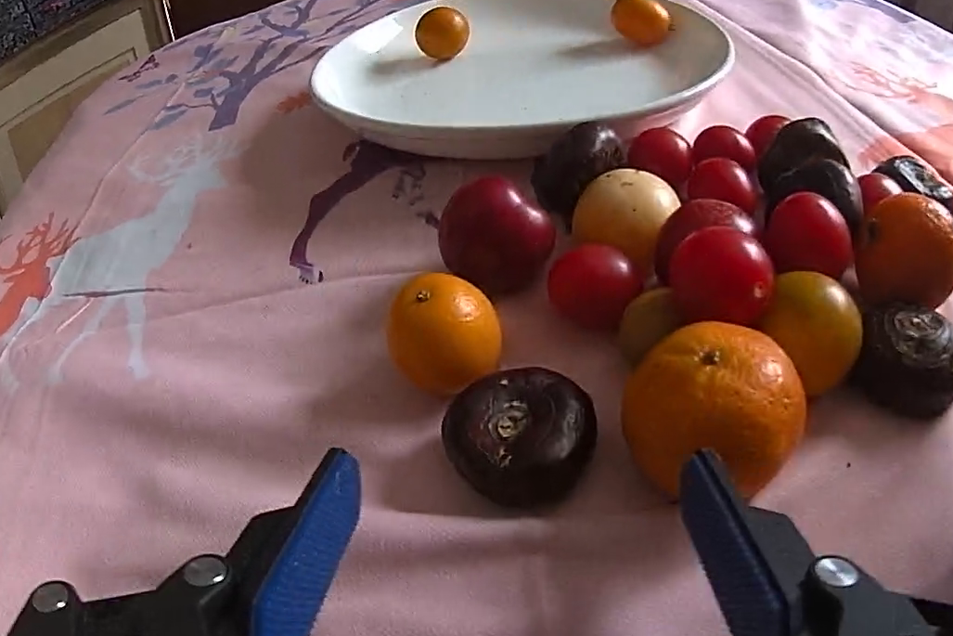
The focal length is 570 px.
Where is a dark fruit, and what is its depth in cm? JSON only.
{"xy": [519, 435], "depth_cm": 14.5}
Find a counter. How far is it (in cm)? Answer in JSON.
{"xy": [157, 410], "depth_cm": 18.2}
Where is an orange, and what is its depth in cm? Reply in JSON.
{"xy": [714, 406], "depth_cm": 12.1}
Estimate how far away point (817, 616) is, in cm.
6.5
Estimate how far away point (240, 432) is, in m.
0.174
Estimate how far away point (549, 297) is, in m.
0.191
